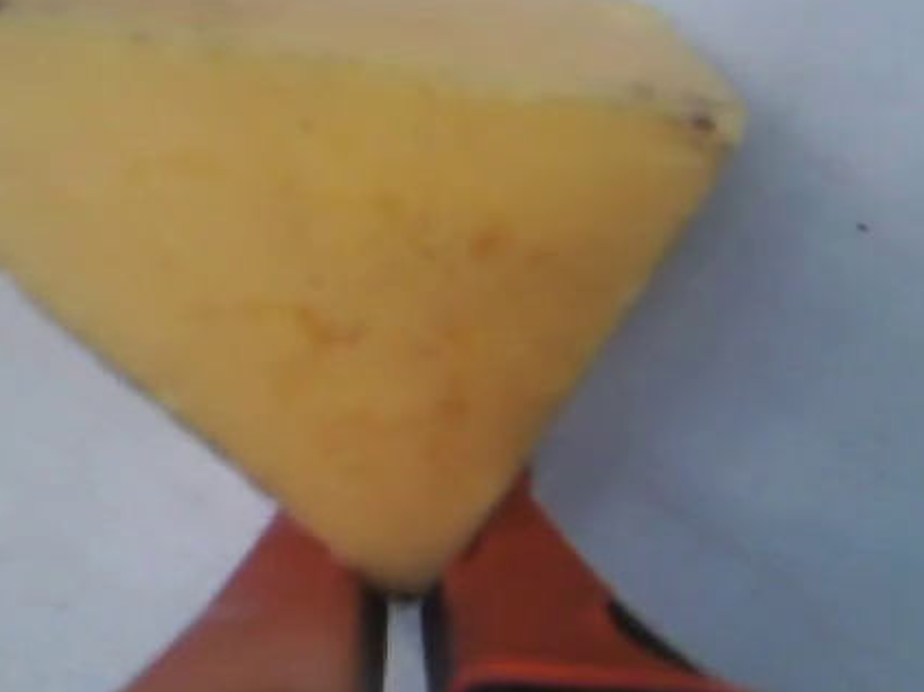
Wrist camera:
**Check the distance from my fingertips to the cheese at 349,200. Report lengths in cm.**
6.2 centimeters

